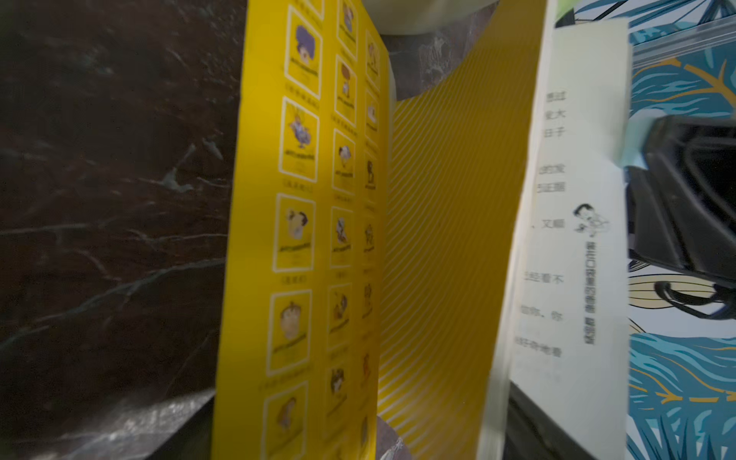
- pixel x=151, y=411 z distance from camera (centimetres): 10.4
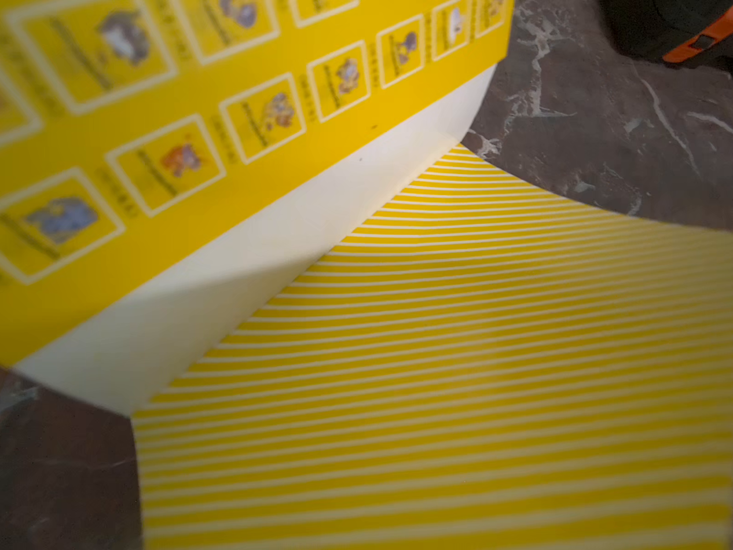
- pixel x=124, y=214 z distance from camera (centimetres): 6.3
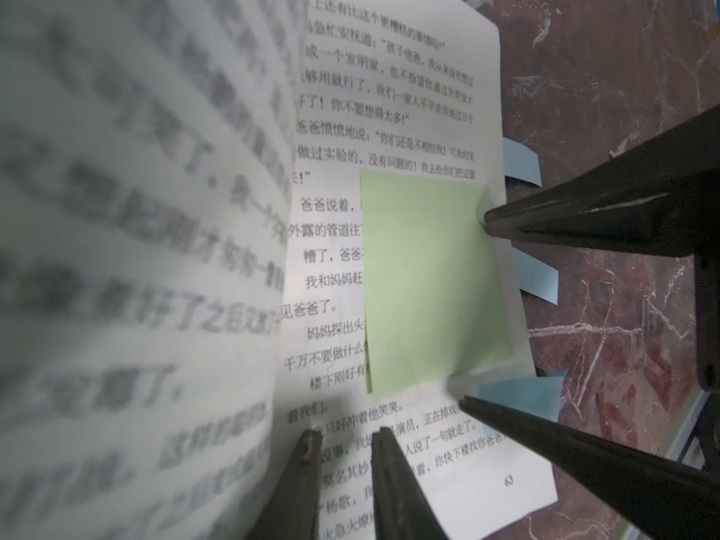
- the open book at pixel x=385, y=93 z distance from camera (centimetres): 12.2
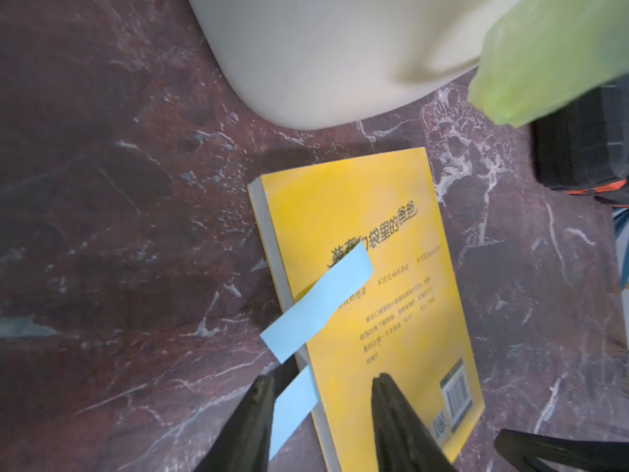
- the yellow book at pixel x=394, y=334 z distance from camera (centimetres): 16.9
